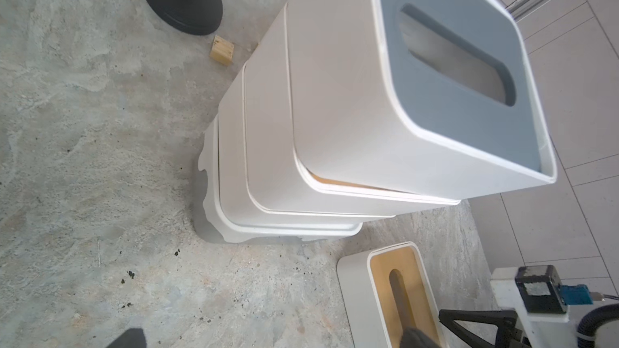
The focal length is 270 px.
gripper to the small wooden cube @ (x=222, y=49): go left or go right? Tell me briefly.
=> From the hand's current position, the small wooden cube @ (x=222, y=49) is to the left.
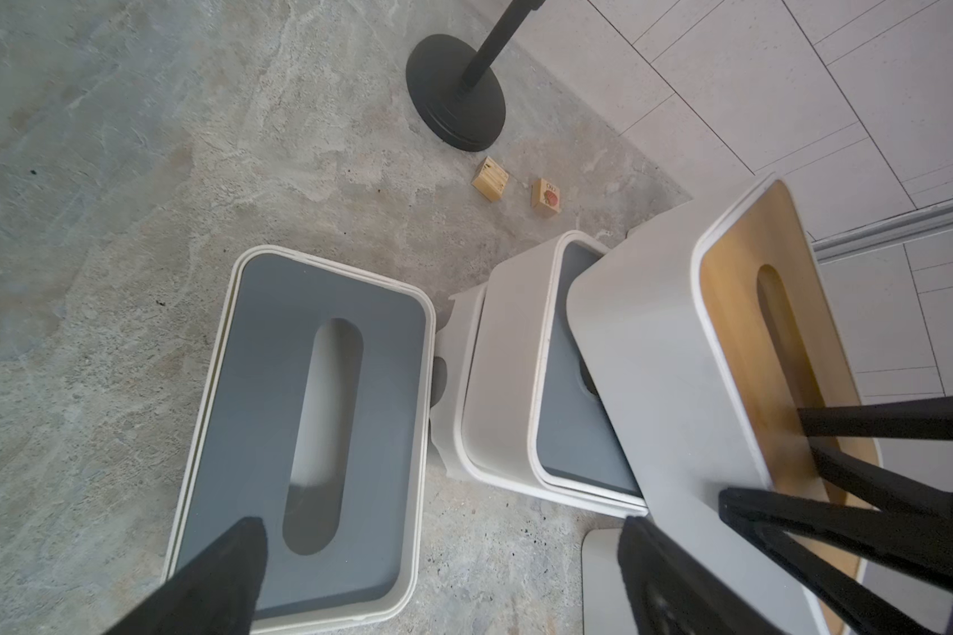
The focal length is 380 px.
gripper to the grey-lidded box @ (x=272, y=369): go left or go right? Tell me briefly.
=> From the hand's current position, the grey-lidded box @ (x=272, y=369) is to the left.
